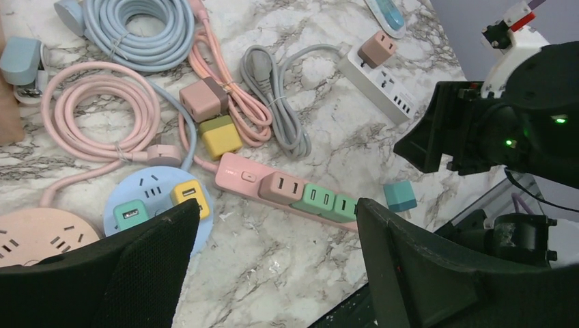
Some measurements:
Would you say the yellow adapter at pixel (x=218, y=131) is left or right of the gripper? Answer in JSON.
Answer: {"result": "left"}
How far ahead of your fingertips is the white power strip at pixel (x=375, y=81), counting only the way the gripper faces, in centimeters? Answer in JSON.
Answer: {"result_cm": 34.1}
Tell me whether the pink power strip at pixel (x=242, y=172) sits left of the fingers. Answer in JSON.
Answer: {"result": true}
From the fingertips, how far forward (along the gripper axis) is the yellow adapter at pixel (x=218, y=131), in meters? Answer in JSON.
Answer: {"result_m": 0.184}
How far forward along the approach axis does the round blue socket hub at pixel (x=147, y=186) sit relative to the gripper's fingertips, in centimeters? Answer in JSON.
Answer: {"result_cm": 10.5}
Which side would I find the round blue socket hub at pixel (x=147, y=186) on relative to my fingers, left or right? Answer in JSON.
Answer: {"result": "left"}
